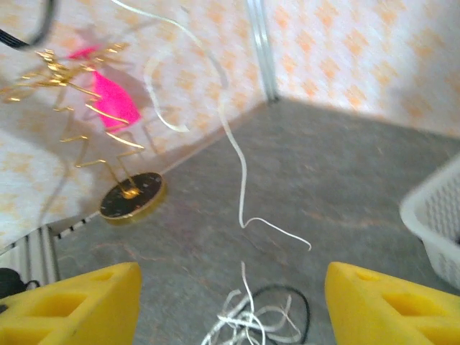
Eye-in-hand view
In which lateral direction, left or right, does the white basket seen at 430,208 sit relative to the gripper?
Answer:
Right
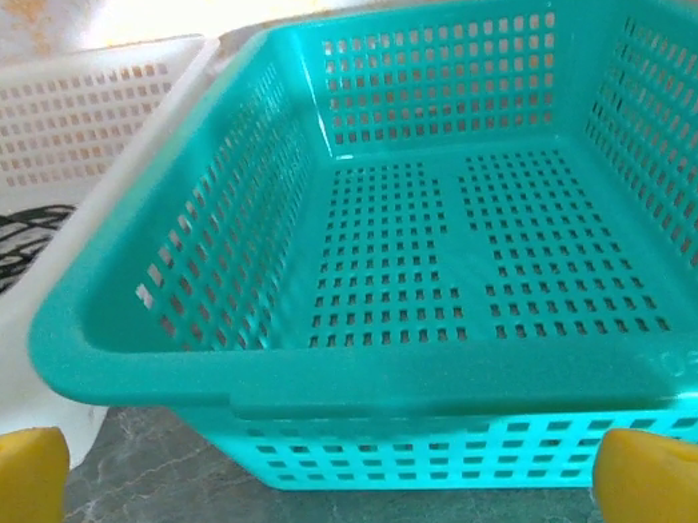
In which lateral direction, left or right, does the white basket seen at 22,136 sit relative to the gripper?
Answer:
Left
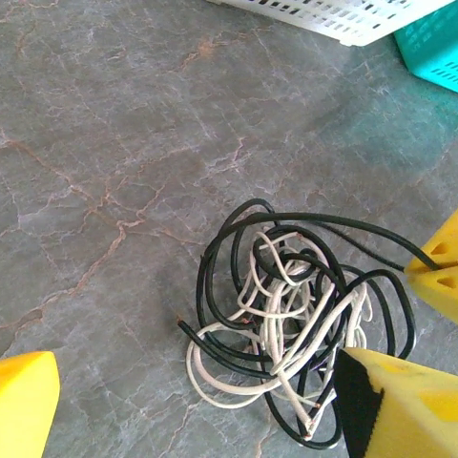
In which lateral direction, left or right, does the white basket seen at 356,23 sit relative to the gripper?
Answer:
Right
